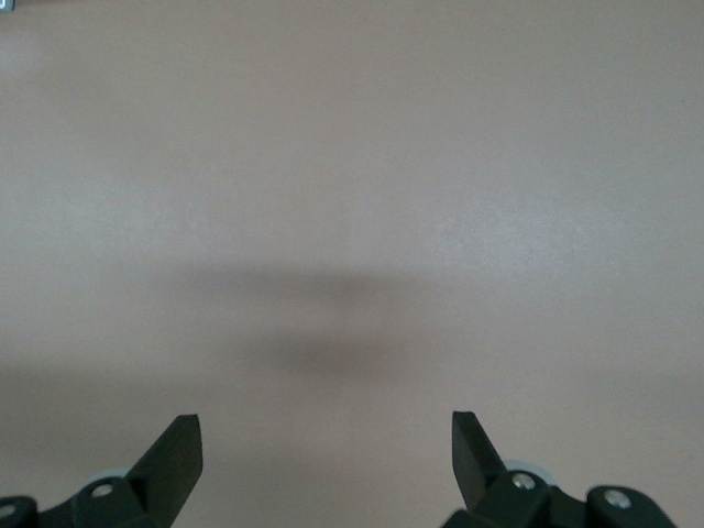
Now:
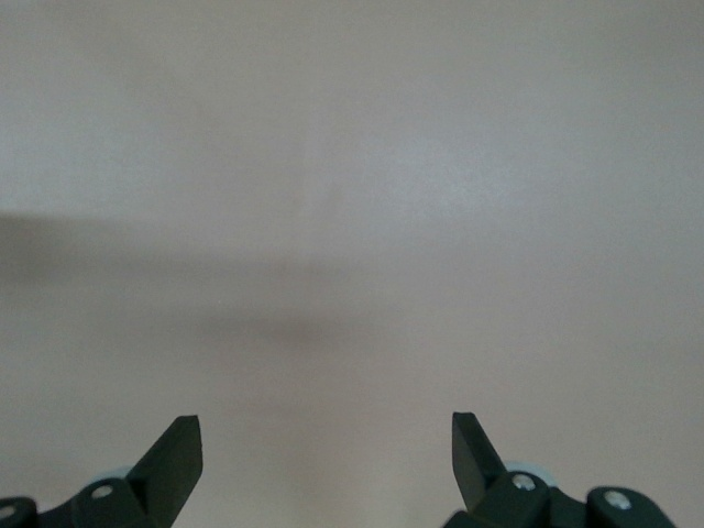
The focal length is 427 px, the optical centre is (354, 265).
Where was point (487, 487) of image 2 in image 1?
on the gripper
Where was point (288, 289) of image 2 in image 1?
[314, 458]
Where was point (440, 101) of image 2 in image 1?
[543, 194]
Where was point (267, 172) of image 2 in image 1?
[289, 291]
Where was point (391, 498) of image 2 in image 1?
out of view
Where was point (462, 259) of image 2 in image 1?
[580, 431]
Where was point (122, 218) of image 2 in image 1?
[101, 345]
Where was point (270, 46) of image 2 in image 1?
[297, 122]
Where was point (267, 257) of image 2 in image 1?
[286, 411]
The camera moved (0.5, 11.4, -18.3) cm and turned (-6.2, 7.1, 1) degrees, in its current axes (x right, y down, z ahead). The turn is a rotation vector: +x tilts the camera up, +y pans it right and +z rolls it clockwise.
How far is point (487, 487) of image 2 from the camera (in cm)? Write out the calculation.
Match in image 1: it moves with the camera, so can't triangulate
Estimated depth ~ 11.3 cm
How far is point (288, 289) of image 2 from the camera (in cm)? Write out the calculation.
Match in image 1: (314, 458)
Lens distortion: small
Without the rotation = (314, 458) rotated by (6.2, -7.1, -1) degrees = (265, 409)
Shift in y = 409 - 289 = 120 px
Pixels from centre = 409 - 265 = 144 px
Depth = (focal length * move down - pixels from centre * move ahead) / shift = (427 * 11.4 - 144 * (-18.3)) / 120 = (4867.8 - (-2635.2)) / 120 = 7503 / 120 = 62.5 cm
